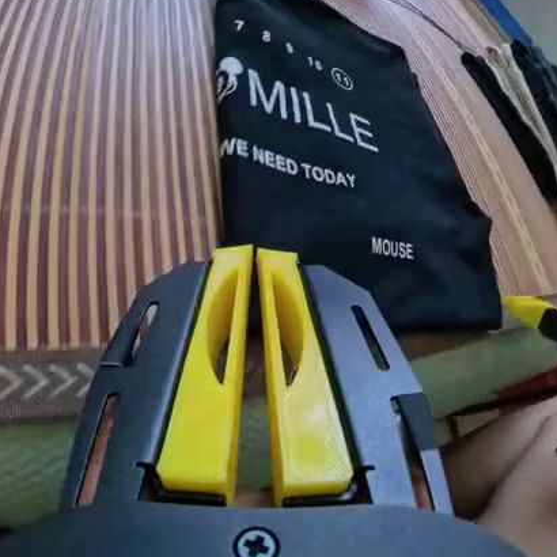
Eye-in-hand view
> Is the surface at (522,45) farther from the camera than the surface at (224,541)? (yes/no)
Yes
> Say which is more distant from the camera: the surface at (378,419) or the surface at (402,235).
surface at (402,235)
> The surface at (476,121) farther than the surface at (280,143) by in mm?
361
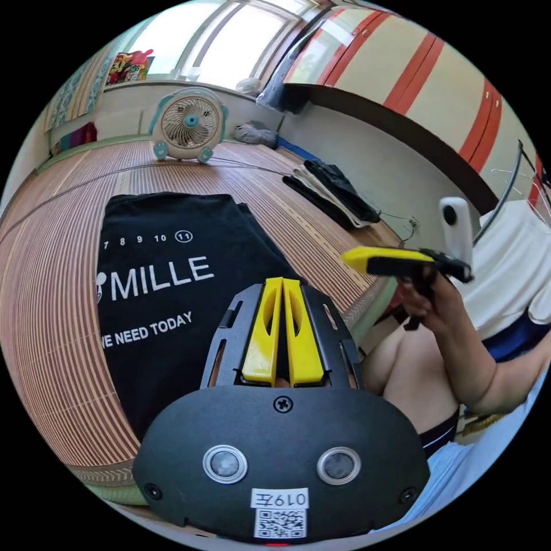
> Is the surface at (307,220) farther from the camera than the surface at (175,316)? (yes/no)
Yes
> Say which is more distant from the camera: the surface at (143,259) or the surface at (354,217).
surface at (354,217)
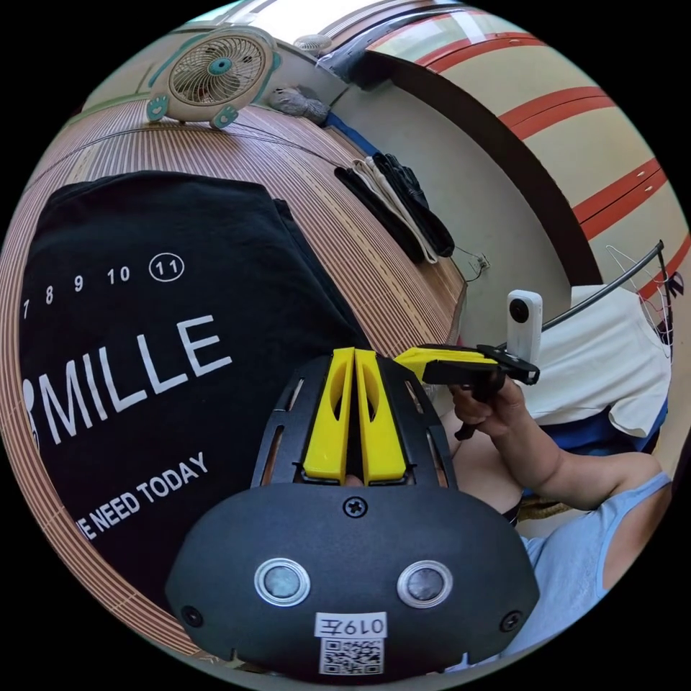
> Is the surface at (278,295) farther from the camera than the surface at (484,319)? (yes/no)
No
> Say which is more distant from the camera: the surface at (363,342) or the surface at (493,278).
surface at (493,278)
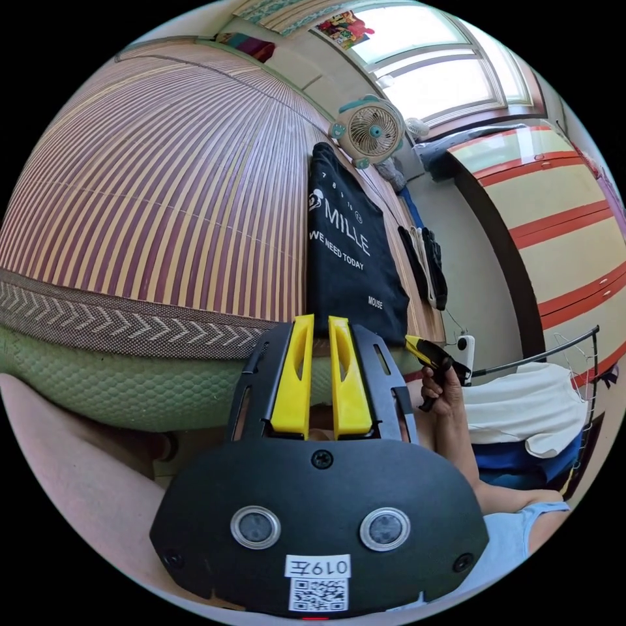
> Is the surface at (399,351) farther from the camera than the surface at (384,326)? (yes/no)
Yes
> Say which is more distant from the camera: the surface at (401,458) or the surface at (300,203).
surface at (300,203)
